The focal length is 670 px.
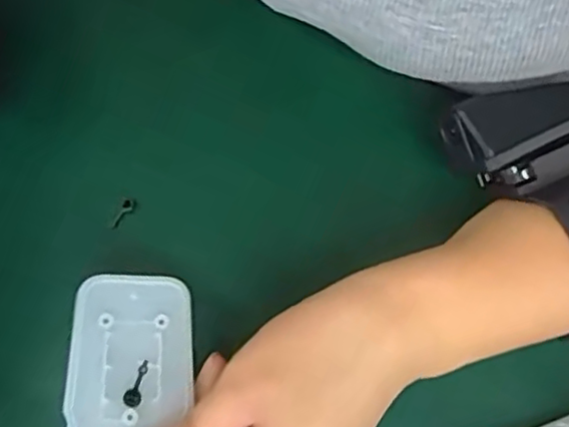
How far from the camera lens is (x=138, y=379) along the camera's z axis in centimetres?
25.2

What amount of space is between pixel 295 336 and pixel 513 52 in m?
0.123

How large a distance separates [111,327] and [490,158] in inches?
6.23

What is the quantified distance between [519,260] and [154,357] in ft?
0.458

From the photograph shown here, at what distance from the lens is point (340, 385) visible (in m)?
0.213

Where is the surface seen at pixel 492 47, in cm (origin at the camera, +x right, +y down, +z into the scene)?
(7.1, -5.6, 22.6)

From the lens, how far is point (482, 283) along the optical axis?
224mm

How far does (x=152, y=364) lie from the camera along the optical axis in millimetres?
254

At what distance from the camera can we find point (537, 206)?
0.245m

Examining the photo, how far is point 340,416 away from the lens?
0.214 m

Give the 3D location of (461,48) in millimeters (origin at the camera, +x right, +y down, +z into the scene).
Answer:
(61, -56, 229)

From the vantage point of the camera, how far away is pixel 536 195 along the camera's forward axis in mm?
251

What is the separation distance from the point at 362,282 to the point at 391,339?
0.082 ft

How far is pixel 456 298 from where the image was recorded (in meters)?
0.222

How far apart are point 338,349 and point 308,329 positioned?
1.4 centimetres

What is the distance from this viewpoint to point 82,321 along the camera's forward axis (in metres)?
0.255

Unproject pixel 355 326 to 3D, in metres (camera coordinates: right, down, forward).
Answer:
(0.024, 0.038, 0.220)

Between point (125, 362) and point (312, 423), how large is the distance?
8.2 cm
